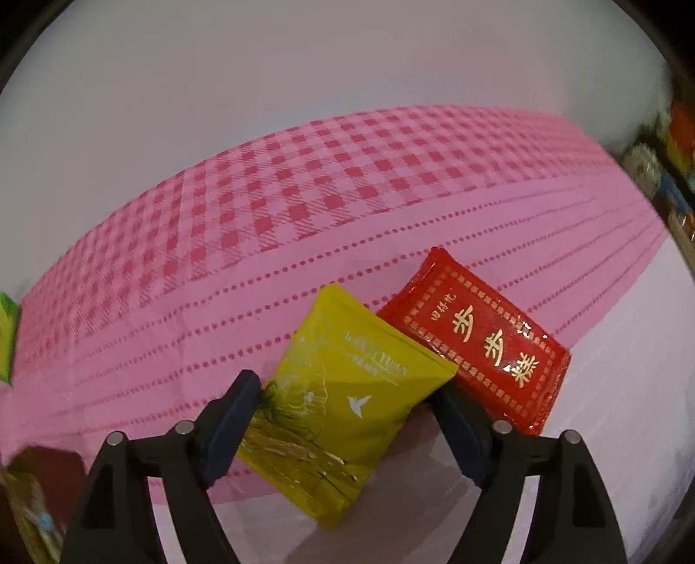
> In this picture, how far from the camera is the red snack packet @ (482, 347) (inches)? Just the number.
4.0
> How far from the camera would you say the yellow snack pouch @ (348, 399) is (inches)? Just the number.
3.7
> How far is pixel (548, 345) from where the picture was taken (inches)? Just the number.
3.9
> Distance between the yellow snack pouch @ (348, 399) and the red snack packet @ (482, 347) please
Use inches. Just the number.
2.4
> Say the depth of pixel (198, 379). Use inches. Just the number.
4.7
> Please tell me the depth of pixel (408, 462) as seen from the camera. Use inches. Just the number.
3.8
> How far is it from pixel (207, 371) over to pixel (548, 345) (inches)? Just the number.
6.7
